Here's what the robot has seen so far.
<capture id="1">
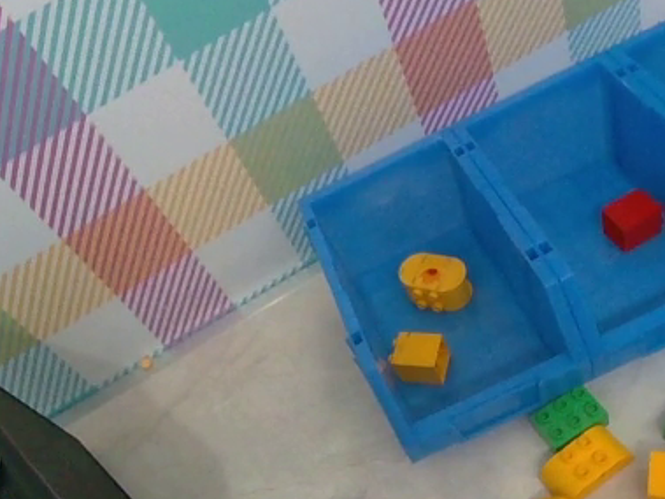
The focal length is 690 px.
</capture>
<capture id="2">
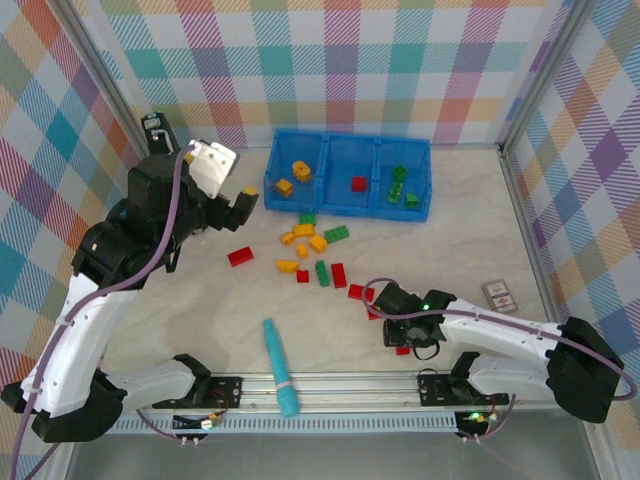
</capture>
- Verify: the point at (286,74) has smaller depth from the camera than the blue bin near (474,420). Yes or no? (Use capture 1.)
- no
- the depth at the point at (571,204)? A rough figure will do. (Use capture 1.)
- 0.65m
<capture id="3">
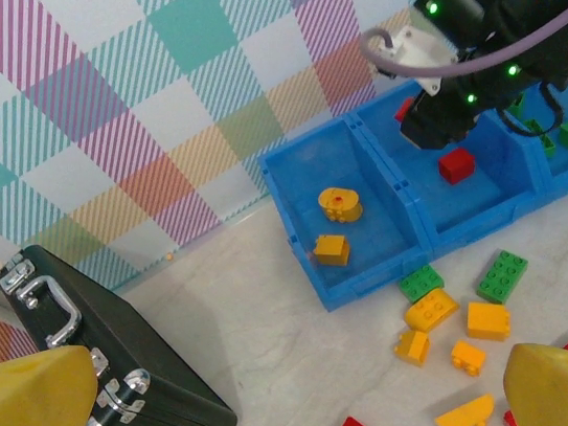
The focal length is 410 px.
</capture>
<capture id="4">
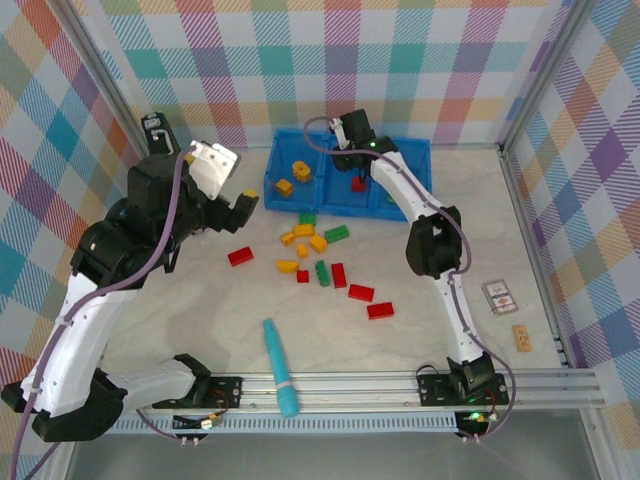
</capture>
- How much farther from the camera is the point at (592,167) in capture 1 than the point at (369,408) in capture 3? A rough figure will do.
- 0.20m
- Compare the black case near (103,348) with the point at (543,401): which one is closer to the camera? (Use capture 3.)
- the point at (543,401)
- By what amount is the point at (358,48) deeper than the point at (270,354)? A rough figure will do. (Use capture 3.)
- 0.09m
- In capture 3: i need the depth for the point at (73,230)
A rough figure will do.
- 0.65m
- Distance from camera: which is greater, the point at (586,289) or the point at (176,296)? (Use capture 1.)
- the point at (176,296)
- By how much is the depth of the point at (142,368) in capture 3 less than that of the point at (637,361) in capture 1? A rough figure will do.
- 0.17m
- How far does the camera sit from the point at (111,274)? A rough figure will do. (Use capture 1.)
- 0.67m
